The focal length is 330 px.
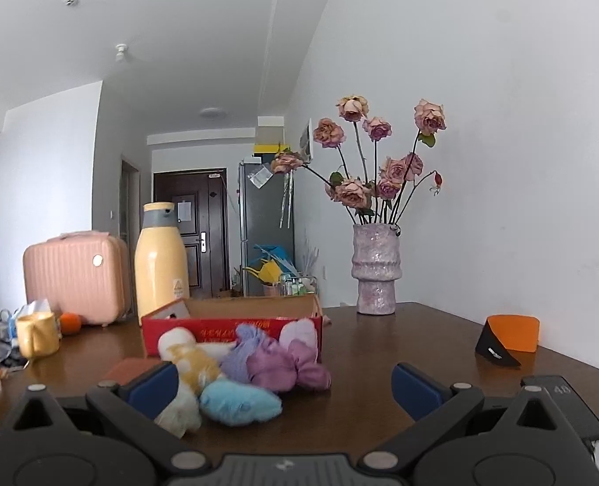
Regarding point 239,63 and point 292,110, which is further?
point 292,110

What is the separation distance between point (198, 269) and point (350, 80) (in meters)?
4.020

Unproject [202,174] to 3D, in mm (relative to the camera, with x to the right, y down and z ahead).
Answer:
(-1514, -1100, 4937)

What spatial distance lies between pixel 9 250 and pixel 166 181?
9.080 feet

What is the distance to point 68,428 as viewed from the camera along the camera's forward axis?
0.057 meters

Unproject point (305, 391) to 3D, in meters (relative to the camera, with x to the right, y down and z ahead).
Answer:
(0.010, 0.194, 0.400)

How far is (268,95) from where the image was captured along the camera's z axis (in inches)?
136.43

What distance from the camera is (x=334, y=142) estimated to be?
748 millimetres

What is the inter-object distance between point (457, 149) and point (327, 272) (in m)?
1.473

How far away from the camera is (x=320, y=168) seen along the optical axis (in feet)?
7.453

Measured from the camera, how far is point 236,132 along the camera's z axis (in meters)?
4.732

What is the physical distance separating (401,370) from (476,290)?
707 mm

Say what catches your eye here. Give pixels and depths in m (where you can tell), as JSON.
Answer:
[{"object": "light-blue plush", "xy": [239, 403], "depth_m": 0.300}, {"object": "purple plush", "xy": [281, 365], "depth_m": 0.358}, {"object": "red cardboard box", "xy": [232, 324]}, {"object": "yellow-white plush", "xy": [191, 361], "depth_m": 0.373}]

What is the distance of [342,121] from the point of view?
1758 mm

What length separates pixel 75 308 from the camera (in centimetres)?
69.9

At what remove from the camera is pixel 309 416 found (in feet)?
1.088

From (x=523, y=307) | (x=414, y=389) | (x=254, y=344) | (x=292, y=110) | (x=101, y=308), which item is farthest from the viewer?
(x=292, y=110)
